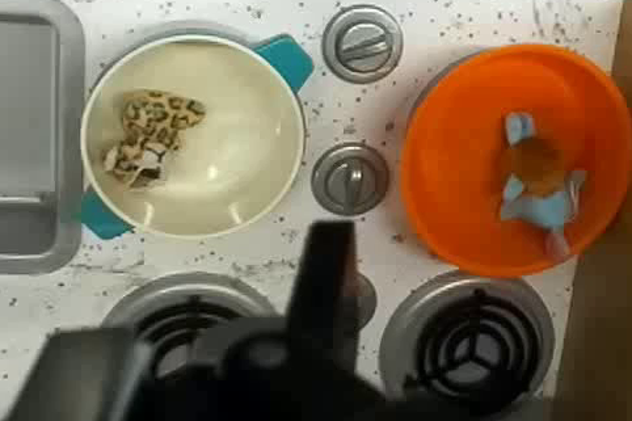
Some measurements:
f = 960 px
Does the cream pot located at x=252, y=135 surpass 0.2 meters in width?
no
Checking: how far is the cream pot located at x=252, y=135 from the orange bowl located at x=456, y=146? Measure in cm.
13.6 centimeters
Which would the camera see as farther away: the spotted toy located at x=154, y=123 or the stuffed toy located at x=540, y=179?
the stuffed toy
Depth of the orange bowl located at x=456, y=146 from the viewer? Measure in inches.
25.3 inches
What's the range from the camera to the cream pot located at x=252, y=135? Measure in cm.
59.5 centimeters
